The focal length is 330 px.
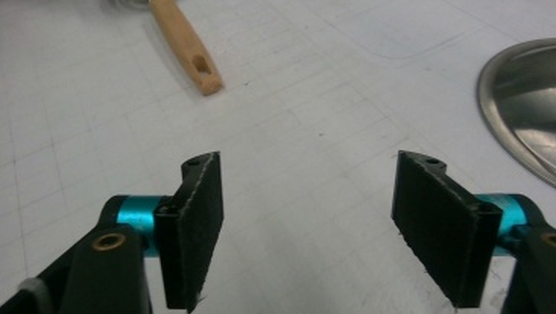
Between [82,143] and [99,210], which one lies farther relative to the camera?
[82,143]

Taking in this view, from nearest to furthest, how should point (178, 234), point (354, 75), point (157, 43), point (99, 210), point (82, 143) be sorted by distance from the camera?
point (178, 234) → point (99, 210) → point (82, 143) → point (354, 75) → point (157, 43)

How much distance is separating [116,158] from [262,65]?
0.393ft

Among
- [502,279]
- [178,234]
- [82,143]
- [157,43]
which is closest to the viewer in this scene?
[178,234]

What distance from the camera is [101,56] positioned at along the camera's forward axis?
0.264m

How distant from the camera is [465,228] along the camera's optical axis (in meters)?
0.074

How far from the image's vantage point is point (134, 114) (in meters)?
0.223

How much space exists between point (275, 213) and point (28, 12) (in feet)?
1.056

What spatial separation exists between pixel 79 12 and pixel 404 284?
348mm

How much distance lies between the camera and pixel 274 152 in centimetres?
19.7

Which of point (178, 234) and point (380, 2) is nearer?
point (178, 234)

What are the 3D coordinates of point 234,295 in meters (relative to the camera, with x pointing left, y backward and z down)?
(0.020, -0.149, 0.063)

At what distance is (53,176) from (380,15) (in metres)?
0.268

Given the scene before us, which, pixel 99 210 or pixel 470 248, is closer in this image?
pixel 470 248

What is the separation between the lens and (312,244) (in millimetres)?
161

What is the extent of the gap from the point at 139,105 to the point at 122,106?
12 mm

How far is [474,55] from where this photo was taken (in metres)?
0.240

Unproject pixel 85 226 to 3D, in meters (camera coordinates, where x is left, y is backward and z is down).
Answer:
(0.103, -0.174, 0.037)

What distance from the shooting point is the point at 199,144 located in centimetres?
20.4

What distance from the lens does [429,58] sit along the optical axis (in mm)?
241

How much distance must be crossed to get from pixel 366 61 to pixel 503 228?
0.618ft

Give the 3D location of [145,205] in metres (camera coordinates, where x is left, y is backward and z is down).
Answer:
(0.031, -0.077, 0.011)

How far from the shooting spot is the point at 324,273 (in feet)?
0.501
